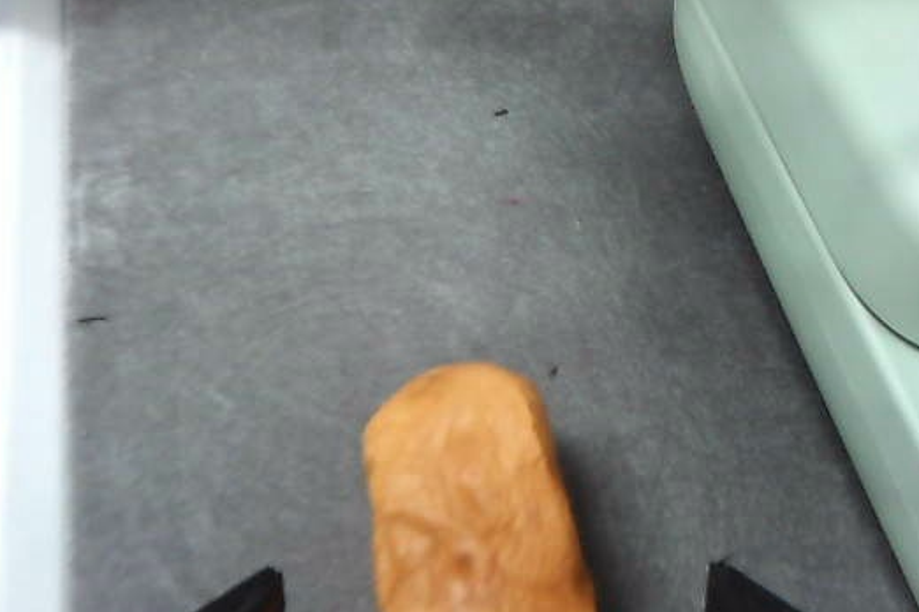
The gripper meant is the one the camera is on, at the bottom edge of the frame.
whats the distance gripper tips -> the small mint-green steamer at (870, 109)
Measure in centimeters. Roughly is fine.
14
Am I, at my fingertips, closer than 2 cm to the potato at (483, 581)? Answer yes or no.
no
